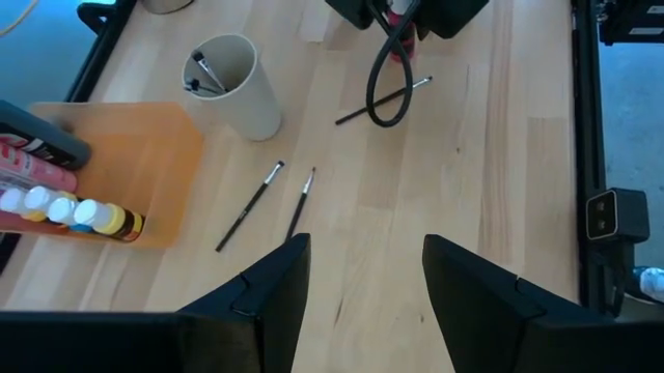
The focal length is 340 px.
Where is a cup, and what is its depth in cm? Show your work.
Pixel: (245, 105)
Endpoints: (198, 45), (279, 126)
Apparent size = sqrt((279 - 198)^2 + (126 - 45)^2) = 115 px
Real size: about 13.2 cm
Depth = focal length * real size / apparent size = 340 * 13.2 / 115 = 39.0 cm
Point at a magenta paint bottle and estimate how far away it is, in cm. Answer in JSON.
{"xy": [26, 171], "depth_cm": 42.5}
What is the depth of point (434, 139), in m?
0.41
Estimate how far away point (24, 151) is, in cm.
43.2
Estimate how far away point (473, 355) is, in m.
0.07
